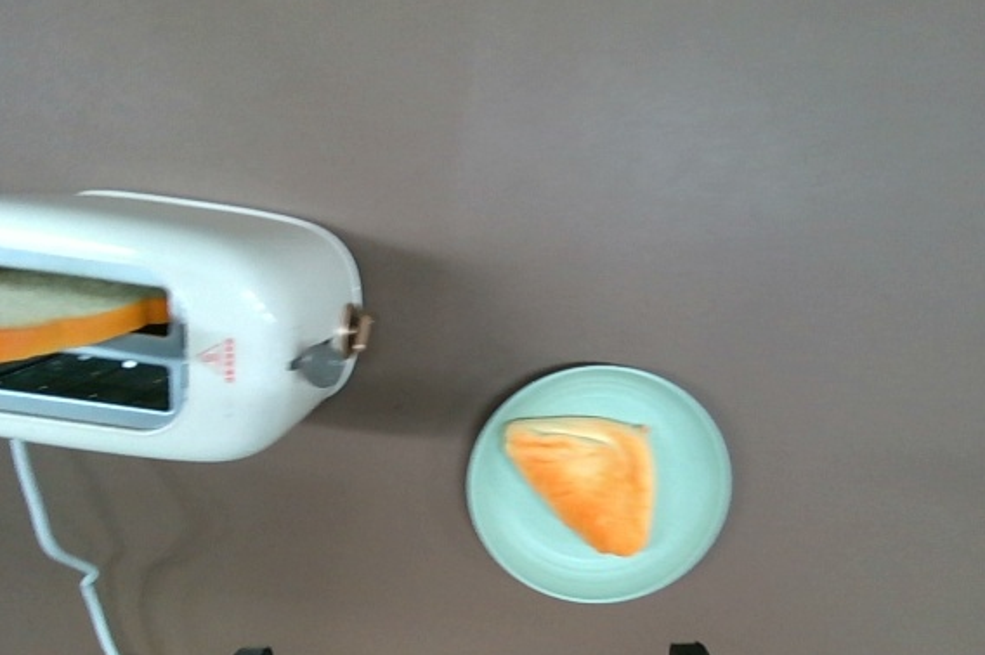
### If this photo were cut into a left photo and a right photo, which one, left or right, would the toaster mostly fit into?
left

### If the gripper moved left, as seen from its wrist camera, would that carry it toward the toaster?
yes

